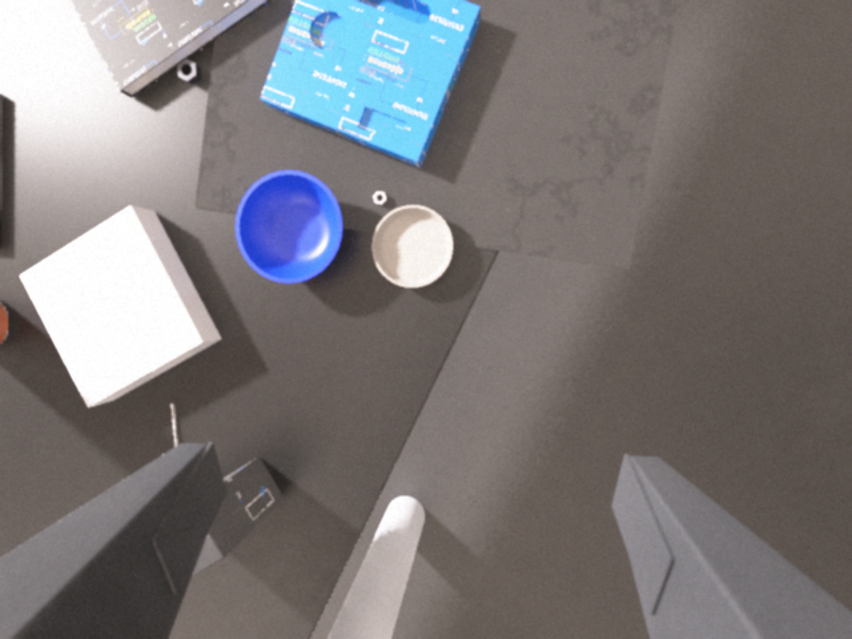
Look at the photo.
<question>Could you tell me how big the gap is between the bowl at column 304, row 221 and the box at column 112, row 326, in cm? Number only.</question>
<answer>7</answer>
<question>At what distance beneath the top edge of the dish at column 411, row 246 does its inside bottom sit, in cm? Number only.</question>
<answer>1</answer>
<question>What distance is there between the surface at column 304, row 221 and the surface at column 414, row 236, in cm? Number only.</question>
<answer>10</answer>
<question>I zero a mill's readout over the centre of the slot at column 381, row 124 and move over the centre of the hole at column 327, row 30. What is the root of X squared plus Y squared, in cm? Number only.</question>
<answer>9</answer>
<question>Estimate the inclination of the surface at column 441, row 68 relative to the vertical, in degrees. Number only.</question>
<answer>90</answer>
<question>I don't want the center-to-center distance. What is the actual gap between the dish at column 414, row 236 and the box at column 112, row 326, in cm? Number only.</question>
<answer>16</answer>
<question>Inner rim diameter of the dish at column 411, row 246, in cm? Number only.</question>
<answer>6</answer>
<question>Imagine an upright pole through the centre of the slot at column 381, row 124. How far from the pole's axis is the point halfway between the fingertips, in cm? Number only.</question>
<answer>19</answer>
